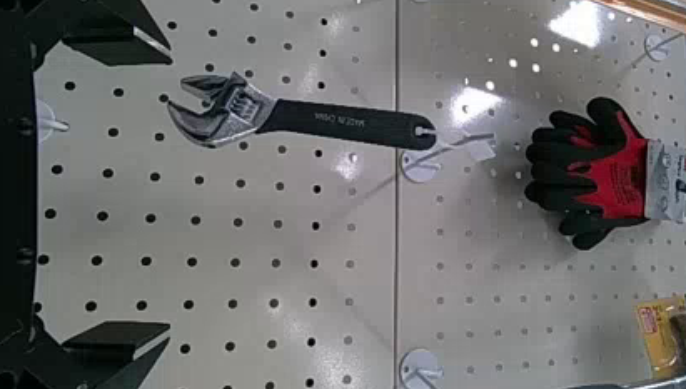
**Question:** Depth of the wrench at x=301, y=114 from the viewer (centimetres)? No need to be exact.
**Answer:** 20 centimeters

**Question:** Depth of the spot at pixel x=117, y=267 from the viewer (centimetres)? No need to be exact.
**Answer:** 24 centimeters

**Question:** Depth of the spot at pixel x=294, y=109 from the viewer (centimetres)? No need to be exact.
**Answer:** 20 centimeters

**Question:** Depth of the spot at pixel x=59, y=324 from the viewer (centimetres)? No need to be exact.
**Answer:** 22 centimeters

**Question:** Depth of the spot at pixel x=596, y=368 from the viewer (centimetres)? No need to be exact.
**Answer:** 34 centimeters

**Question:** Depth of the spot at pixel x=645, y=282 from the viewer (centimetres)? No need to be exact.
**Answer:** 38 centimeters

